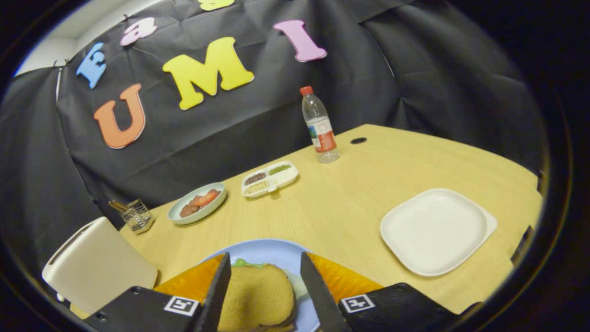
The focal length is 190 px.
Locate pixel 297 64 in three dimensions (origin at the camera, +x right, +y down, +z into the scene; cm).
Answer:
(3.0, -52.4, 72.8)

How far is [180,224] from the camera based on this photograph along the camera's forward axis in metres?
0.424

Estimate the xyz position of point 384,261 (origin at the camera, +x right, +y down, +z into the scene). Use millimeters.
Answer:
(113, 128, 177)

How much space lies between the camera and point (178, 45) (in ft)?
1.856

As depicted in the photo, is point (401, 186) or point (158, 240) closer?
point (401, 186)

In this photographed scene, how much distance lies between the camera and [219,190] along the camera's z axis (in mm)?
542

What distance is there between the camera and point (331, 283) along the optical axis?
0.092m

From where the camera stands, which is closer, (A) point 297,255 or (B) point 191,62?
(A) point 297,255

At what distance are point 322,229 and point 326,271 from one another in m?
0.169

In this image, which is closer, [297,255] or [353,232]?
[297,255]

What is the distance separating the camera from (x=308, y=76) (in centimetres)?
75.6

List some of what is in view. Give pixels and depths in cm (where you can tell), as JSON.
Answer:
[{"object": "divided dish", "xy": [269, 179], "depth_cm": 49.9}, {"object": "toaster", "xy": [96, 265]}, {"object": "bottle", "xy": [318, 125], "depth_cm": 46.5}, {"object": "bowl", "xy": [197, 202], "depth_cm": 48.3}, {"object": "worktop", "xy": [335, 203], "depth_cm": 33.0}, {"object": "blue plate", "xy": [270, 250], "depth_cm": 22.8}]

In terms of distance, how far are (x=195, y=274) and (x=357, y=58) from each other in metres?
1.053

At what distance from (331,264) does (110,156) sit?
1.046m

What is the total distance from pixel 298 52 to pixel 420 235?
2.889ft

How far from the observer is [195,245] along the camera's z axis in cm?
31.5

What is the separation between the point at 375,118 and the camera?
0.873 metres

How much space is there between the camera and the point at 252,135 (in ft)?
2.524
